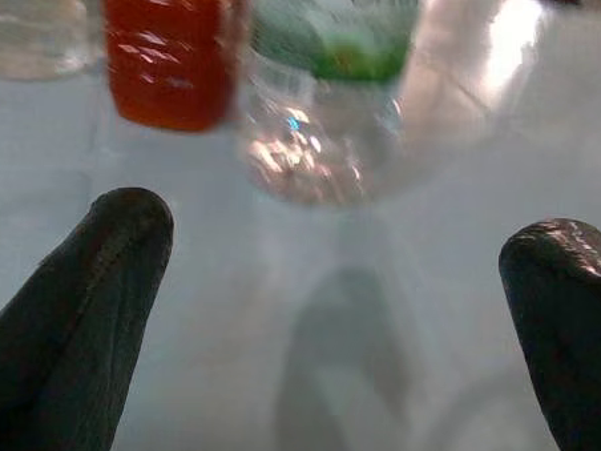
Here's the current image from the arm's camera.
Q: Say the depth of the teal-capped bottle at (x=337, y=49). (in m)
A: Depth: 0.173 meters.
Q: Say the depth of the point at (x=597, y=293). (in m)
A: Depth: 0.075 meters.
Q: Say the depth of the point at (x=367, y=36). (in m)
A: Depth: 0.171 meters.
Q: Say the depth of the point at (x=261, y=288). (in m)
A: Depth: 0.162 meters.
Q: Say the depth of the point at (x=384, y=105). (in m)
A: Depth: 0.196 meters.
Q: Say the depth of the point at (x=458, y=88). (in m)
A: Depth: 0.322 meters.
